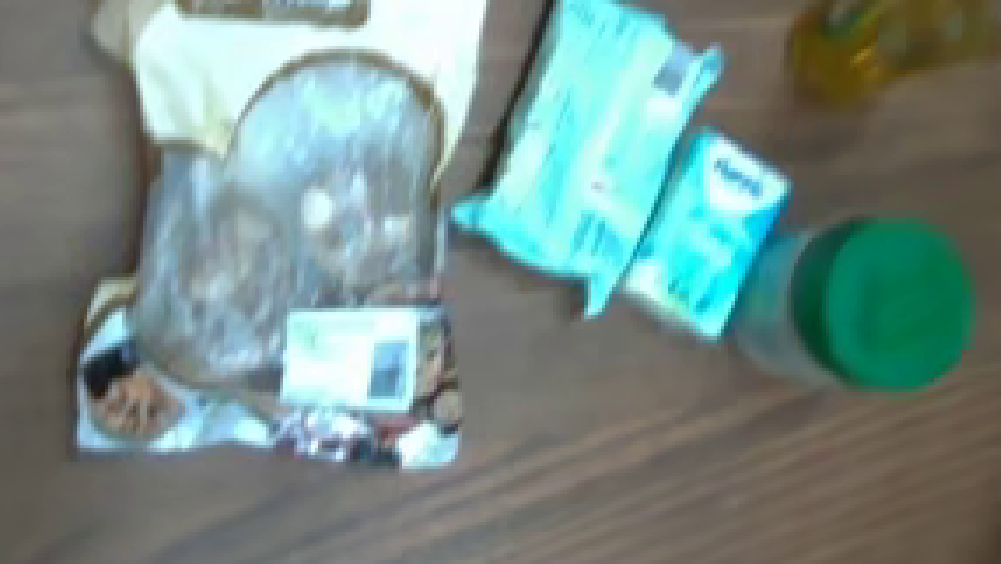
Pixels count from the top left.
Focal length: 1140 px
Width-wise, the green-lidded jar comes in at 61 millimetres.
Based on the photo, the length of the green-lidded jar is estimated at 89 millimetres.
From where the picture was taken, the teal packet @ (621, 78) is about 464 millimetres away.
